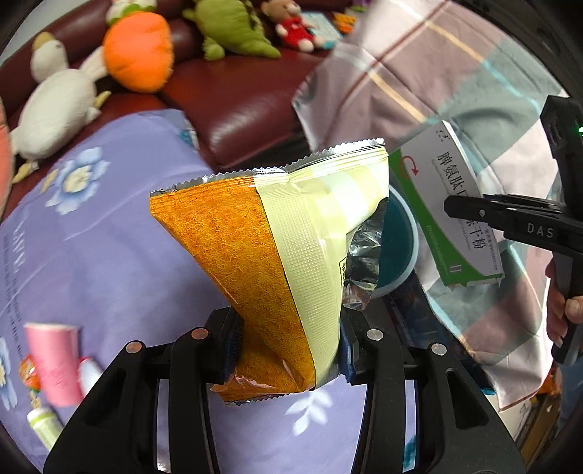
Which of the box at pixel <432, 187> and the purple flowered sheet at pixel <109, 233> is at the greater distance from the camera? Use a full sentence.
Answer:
Between the box at pixel <432, 187> and the purple flowered sheet at pixel <109, 233>, the more distant from the lens is the purple flowered sheet.
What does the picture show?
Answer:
A black gripper holds an orange and pale yellow wrapper above a purple flowered cloth, while another gripper at the right holds a green and white box near a sofa with stuffed toys.
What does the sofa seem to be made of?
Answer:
Leather or faux leather
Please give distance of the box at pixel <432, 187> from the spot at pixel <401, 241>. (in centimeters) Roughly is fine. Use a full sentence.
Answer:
The distance separating the box at pixel <432, 187> and the spot at pixel <401, 241> is roughly 23 cm.
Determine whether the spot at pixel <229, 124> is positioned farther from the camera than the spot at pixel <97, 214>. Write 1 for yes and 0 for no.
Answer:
1
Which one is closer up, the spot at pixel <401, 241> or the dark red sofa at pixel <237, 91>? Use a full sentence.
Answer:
Between the spot at pixel <401, 241> and the dark red sofa at pixel <237, 91>, the one that comes first in depth is the spot at pixel <401, 241>.
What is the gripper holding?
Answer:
The gripper is holding an orange and pale yellow snack wrapper.
